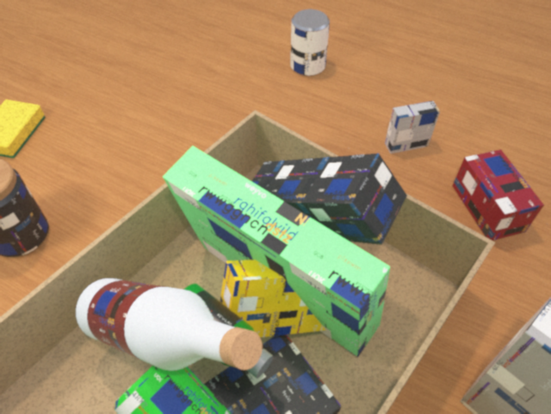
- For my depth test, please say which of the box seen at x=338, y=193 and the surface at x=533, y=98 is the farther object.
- I'd go with the surface at x=533, y=98.
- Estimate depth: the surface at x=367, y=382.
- Its depth is about 642 millimeters.
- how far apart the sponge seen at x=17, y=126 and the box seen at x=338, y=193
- Approximately 653 millimeters.
